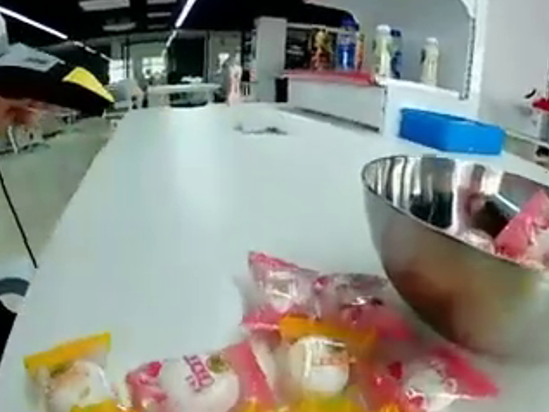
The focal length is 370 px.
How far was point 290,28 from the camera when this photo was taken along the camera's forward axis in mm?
7557

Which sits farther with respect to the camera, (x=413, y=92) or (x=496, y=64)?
(x=496, y=64)

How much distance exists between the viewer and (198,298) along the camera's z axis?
23.4 cm

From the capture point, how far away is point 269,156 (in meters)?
0.642

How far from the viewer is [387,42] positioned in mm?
1018

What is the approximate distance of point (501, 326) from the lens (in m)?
0.125

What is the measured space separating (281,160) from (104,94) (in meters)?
0.401

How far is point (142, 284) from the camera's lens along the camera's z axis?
0.807 feet

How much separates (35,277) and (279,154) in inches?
18.87

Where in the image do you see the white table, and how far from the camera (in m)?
[167, 217], 0.367 m

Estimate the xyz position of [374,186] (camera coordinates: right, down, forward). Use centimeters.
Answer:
(6.2, -1.3, 22.2)

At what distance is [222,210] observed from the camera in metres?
0.385

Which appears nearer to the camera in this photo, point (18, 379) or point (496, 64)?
point (18, 379)

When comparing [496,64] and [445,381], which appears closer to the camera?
[445,381]

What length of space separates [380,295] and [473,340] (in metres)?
0.074

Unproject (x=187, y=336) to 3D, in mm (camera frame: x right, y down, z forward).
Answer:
(-51, 74, 197)

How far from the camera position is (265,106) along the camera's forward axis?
1693mm

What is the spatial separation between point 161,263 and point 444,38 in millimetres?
1213
